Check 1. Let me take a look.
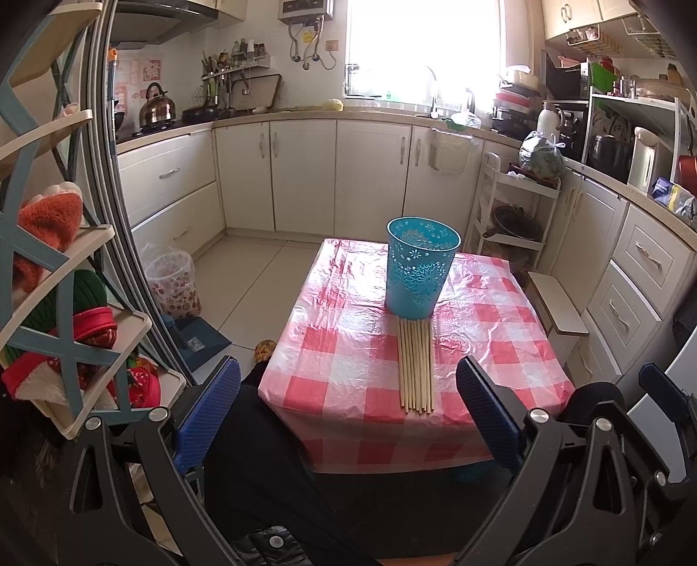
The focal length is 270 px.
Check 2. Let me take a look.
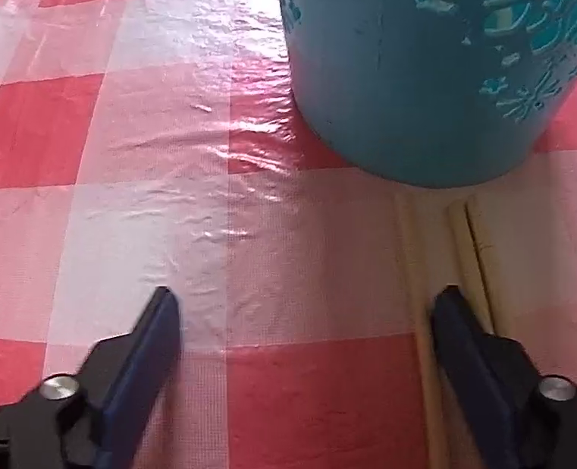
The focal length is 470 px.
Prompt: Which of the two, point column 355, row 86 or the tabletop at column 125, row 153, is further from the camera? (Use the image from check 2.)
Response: the tabletop at column 125, row 153

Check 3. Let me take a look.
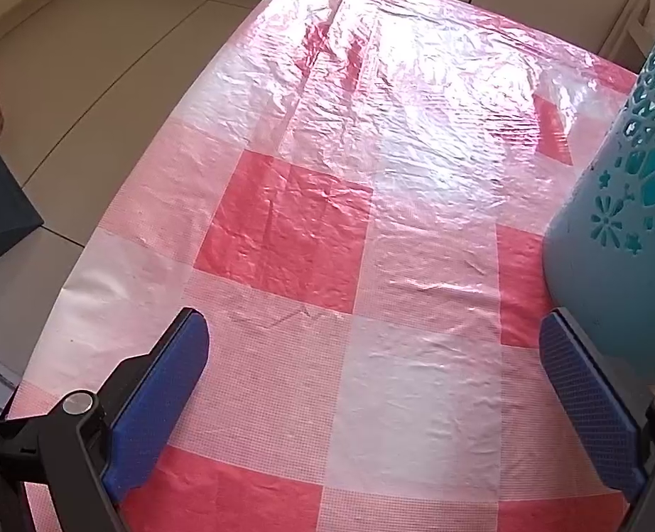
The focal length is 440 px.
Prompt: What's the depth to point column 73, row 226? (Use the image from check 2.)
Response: 144mm

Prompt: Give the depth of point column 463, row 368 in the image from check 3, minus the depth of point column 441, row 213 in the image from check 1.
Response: -1199mm

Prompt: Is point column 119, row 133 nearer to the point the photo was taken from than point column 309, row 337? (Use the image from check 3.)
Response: no

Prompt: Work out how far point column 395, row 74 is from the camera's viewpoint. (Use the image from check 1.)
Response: 1404mm

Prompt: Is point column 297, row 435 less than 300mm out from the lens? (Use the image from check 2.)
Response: yes

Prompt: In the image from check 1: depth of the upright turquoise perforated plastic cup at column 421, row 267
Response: 419mm

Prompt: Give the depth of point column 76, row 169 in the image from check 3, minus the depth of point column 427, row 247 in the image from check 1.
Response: 164mm

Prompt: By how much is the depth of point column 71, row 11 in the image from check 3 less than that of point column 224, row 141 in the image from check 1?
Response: 389mm

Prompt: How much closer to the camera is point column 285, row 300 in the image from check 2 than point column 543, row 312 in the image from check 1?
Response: 714mm

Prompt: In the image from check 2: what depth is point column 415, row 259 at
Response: 135mm

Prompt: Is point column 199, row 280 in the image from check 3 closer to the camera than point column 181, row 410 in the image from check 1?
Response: no

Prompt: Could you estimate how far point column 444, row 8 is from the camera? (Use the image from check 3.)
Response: 275mm

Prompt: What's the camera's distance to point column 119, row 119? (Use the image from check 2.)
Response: 165mm

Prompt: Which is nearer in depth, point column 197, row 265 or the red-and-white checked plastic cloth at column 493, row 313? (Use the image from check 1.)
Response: the red-and-white checked plastic cloth at column 493, row 313

